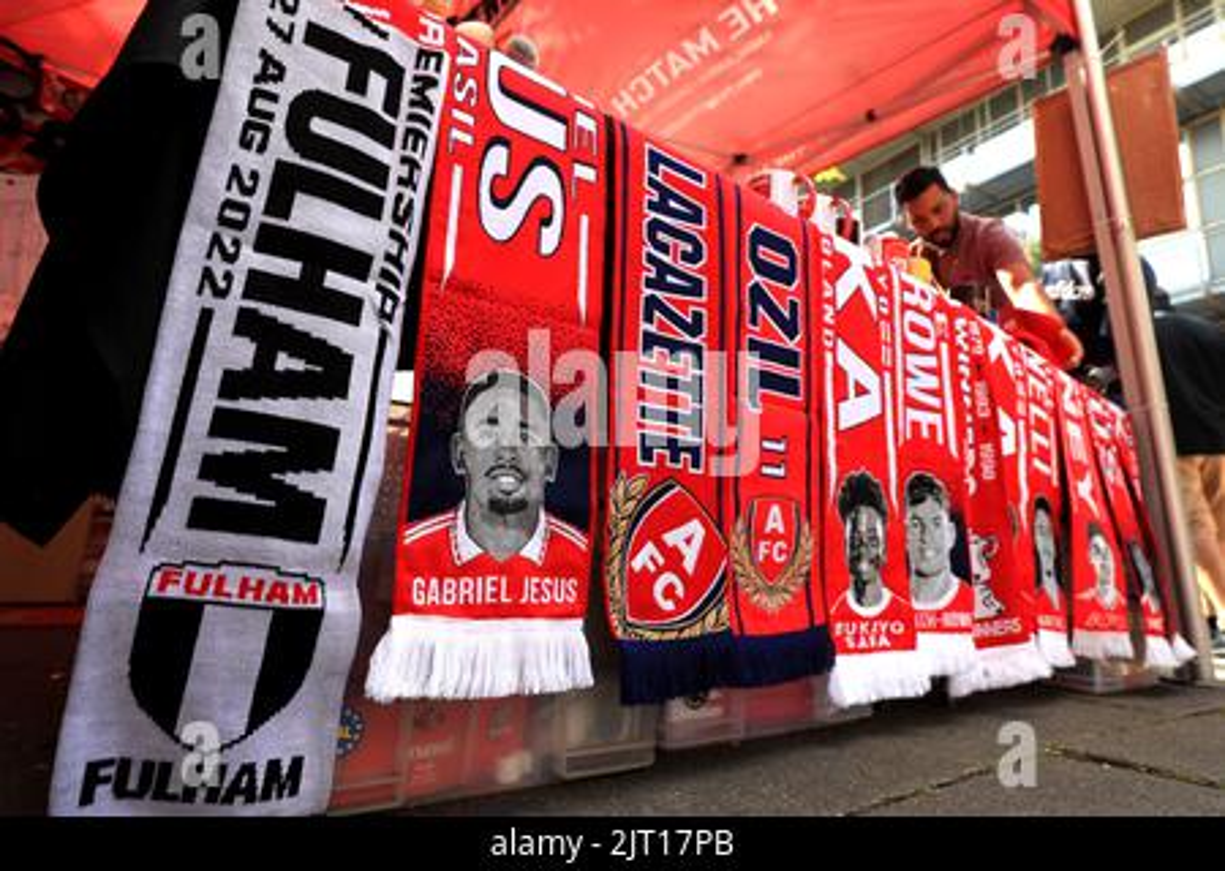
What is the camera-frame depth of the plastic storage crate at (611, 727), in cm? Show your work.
Edge pixels: (552, 727), (657, 727)
Actual size across the line of sight ~ 15.6 cm
Apparent size = 657 - 552 = 105 px
Focal length ~ 720 px
Distance from the camera = focal length * actual size / apparent size = 720 * 15.6 / 105 = 107.0 cm
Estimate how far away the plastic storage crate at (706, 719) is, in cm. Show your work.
Edge pixels: (658, 728), (743, 715)
Actual size across the line of sight ~ 14.1 cm
Apparent size = sqrt((743 - 658)**2 + (728 - 715)**2) = 86 px
Distance from the camera = focal length * actual size / apparent size = 720 * 14.1 / 86 = 118.0 cm
